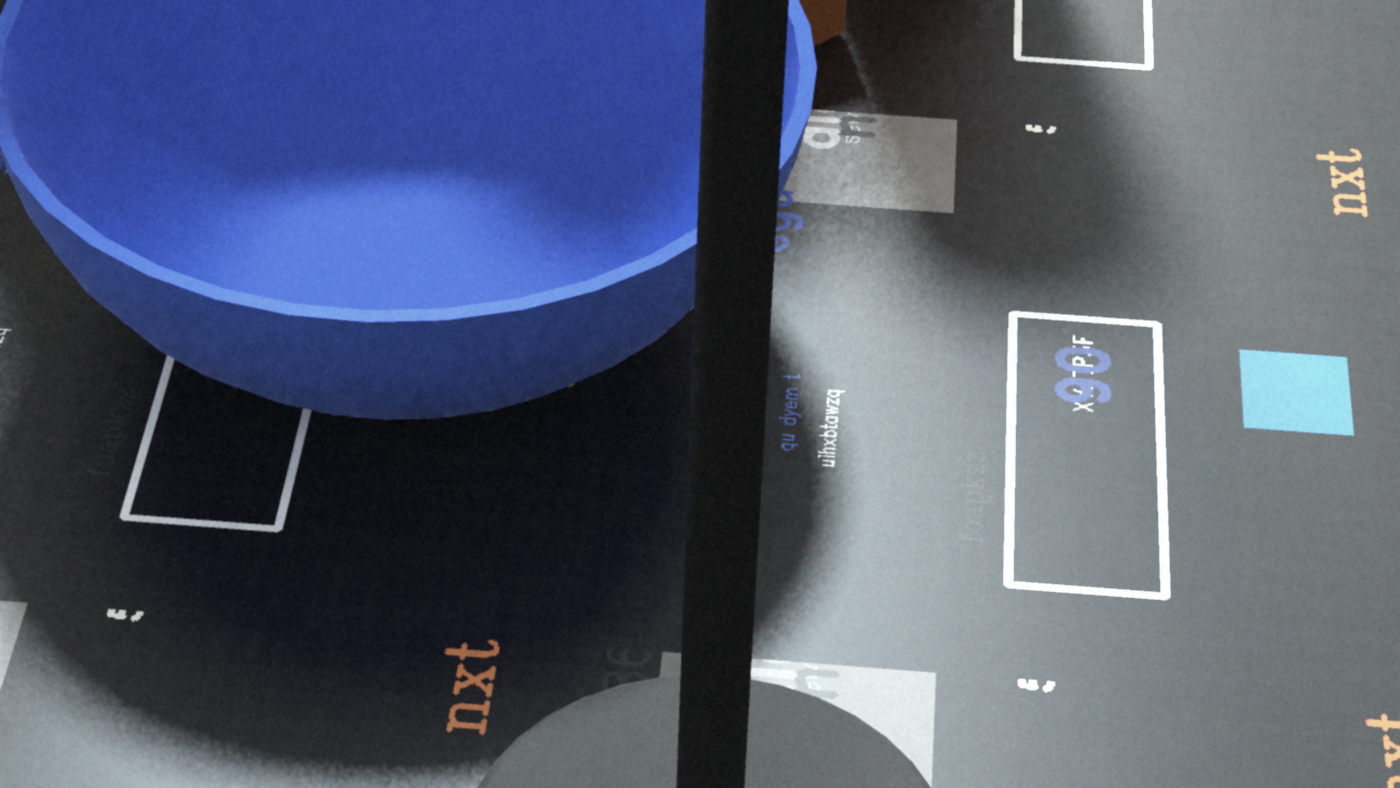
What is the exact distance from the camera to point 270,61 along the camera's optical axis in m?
0.690

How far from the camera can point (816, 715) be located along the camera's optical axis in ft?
1.888

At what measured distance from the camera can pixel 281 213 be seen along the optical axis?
676 millimetres

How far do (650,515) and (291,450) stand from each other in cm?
6.7

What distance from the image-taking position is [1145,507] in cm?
62.7

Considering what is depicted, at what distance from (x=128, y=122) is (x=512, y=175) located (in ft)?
0.247

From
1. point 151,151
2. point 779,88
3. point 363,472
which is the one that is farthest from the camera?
point 151,151

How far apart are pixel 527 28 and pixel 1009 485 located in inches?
5.62

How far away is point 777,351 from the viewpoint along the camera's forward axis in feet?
2.152

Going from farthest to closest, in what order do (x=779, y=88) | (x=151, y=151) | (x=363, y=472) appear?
(x=151, y=151)
(x=363, y=472)
(x=779, y=88)

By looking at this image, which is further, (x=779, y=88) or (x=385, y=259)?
(x=385, y=259)

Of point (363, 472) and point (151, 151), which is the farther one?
point (151, 151)

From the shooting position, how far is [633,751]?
0.568 meters

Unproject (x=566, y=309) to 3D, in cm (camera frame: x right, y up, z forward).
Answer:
(-2.2, 1.4, 58.4)

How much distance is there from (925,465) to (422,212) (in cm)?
11.5

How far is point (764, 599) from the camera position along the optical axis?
0.606 m

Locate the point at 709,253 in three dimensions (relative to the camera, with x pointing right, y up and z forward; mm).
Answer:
(1, 19, 467)

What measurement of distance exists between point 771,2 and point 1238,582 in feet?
0.691

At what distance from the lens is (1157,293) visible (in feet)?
2.204

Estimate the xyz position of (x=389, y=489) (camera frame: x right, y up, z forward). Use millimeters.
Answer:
(-56, -17, 624)

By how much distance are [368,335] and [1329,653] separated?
174 millimetres

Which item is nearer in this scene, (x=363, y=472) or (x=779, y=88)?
(x=779, y=88)

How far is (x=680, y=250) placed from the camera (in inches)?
23.31
